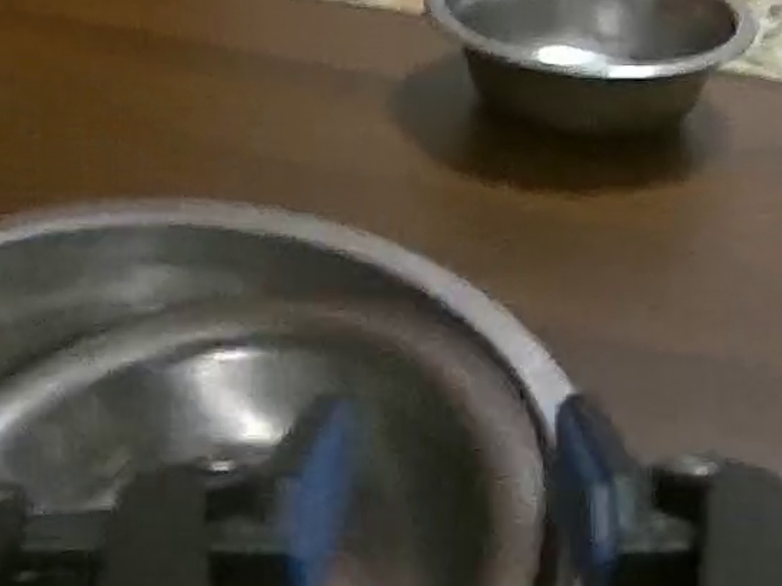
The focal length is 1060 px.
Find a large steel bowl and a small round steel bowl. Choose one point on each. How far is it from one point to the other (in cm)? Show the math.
Large steel bowl: at (140, 333), depth ≈ 19.7 cm
Small round steel bowl: at (637, 32), depth ≈ 43.0 cm
Offset across the image ≈ 16.2 cm
Depth offset = 43.0 − 19.7 = 23.3 cm
Distance = √(offset across the image² + depth offset²) = √(16.2² + 23.3²) = 28.4 cm
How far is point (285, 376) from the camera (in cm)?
19.1
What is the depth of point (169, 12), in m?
0.485
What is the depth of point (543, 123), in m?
0.380
